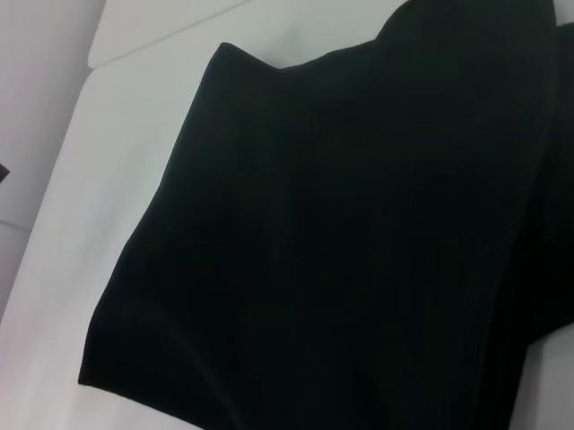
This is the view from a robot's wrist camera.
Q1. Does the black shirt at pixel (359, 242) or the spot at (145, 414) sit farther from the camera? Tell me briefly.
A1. the spot at (145, 414)

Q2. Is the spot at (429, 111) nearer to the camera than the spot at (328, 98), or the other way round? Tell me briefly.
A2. the spot at (429, 111)

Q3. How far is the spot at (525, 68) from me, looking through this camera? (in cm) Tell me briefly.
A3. Around 25.2 centimetres.

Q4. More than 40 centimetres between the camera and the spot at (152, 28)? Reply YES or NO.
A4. YES

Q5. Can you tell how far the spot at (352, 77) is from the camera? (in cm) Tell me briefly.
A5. I'd say 32.6 centimetres.

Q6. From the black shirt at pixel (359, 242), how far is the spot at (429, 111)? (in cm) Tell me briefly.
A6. Looks like 7.7 centimetres.

